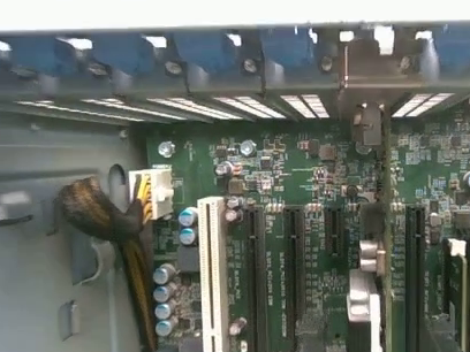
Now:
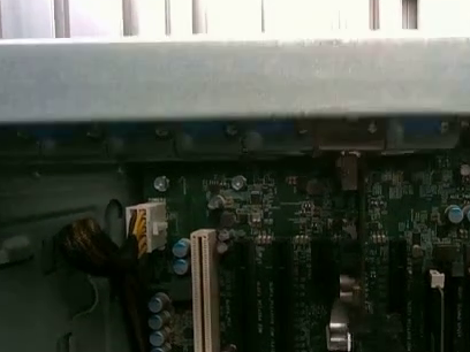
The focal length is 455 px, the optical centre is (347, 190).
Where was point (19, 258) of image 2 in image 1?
[17, 216]
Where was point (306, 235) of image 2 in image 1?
[319, 203]
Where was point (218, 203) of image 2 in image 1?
[226, 168]
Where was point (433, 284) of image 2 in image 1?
[454, 252]
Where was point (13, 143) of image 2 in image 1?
[9, 81]
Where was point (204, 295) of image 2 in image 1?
[212, 264]
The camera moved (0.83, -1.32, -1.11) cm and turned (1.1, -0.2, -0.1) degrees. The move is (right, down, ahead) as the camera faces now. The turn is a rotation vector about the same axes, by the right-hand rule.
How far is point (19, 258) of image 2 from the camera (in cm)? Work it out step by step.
In image 1: (17, 216)
Lens distortion: too large to triangulate
Estimated depth ≈ 16.2 cm
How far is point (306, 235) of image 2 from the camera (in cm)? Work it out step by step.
In image 1: (319, 203)
Lens distortion: small
With the camera's turn undone = (319, 203) rotated by (-1.1, 0.2, 0.1) degrees = (321, 212)
Parallax in y = 212 - 235 = -23 px
Pixels from centre = 212 - 190 = 22 px
Depth = (focal length × move down - pixels from centre × move ahead) / parallax = (455 × (-1.32) - 22 × (-1.11)) / (-23) = (-600.6 - (-24.42)) / (-23) = -576.18 / (-23) = 25.1 cm
